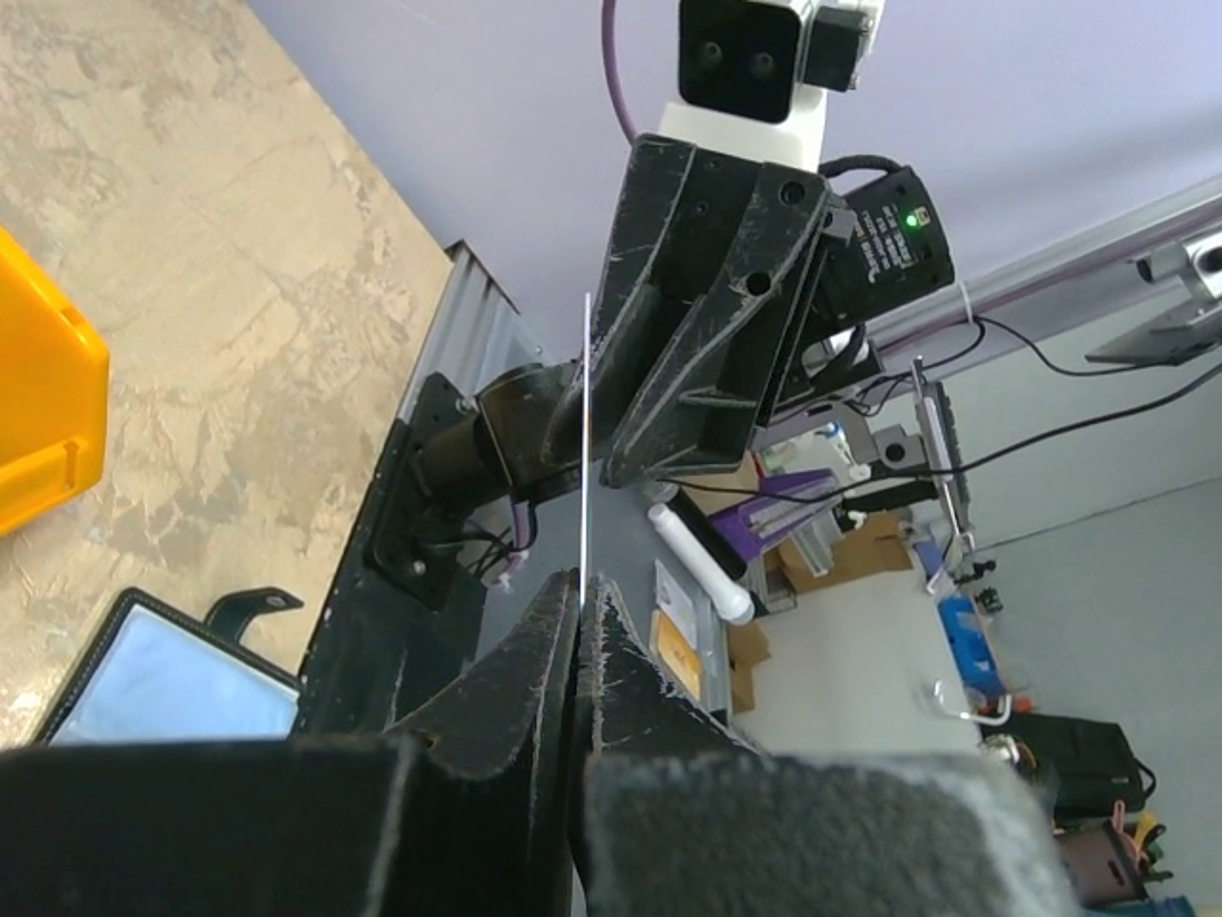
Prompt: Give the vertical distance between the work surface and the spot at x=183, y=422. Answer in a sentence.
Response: Its height is 0.0 inches.

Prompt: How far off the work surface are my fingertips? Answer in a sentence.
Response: I'd estimate 10.5 inches.

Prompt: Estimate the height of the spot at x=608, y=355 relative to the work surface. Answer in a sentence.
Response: It's 10.4 inches up.

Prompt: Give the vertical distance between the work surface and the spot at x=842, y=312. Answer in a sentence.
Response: Its height is 12.7 inches.

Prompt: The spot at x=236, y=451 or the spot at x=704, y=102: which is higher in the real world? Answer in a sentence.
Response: The spot at x=704, y=102 is higher.

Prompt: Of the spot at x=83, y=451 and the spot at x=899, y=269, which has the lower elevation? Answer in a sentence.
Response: The spot at x=83, y=451 is lower.

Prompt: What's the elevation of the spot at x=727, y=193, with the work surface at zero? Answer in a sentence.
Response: Its height is 12.2 inches.

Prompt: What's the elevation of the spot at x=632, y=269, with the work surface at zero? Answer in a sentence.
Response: Its height is 10.9 inches.

